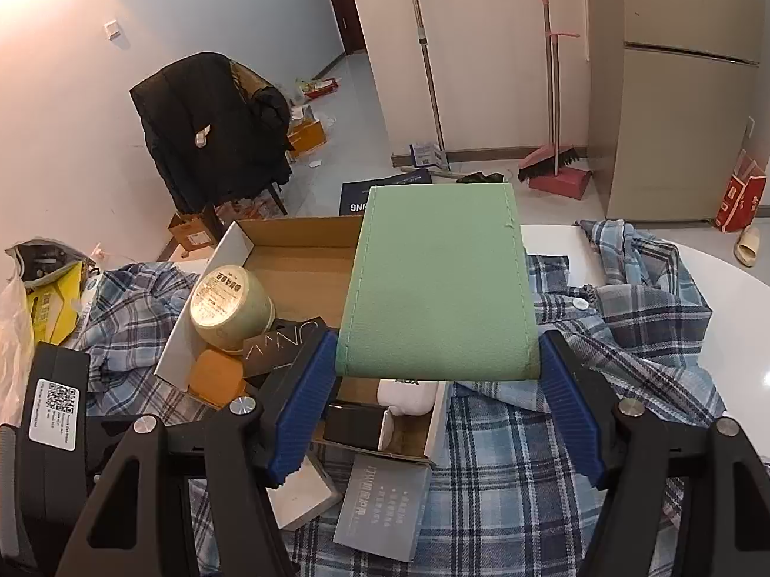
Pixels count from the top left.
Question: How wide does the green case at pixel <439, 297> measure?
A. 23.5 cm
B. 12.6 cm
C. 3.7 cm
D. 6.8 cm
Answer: D

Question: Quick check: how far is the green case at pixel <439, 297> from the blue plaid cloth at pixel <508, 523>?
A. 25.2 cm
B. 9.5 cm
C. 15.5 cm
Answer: C

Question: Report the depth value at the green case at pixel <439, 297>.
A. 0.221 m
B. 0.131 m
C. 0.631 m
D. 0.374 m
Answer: B

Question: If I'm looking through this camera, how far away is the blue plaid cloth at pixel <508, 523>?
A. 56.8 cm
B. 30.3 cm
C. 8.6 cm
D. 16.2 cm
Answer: D

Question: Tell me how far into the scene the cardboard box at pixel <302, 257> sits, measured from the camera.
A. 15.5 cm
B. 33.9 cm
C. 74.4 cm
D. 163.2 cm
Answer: B

